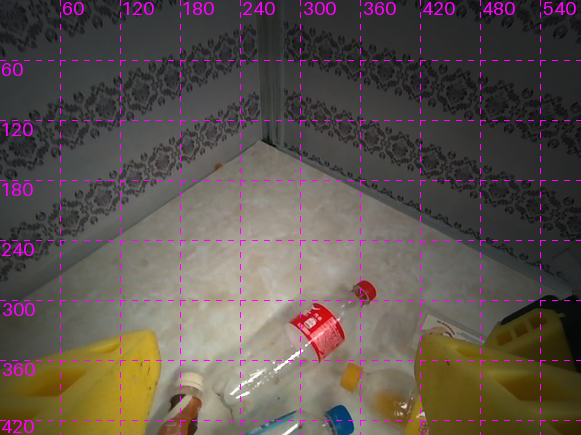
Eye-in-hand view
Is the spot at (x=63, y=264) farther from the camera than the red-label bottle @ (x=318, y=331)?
yes
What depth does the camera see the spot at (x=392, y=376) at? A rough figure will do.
44 cm
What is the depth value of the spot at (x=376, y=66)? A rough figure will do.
60 cm
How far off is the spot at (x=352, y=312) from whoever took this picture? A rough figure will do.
47 cm
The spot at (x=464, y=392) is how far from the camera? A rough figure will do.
7 cm
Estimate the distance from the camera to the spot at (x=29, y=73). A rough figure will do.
42 cm
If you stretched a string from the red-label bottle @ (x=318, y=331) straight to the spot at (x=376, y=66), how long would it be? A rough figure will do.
44 cm
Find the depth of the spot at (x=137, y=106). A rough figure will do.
55 cm
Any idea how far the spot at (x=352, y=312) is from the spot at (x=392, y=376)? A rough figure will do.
9 cm
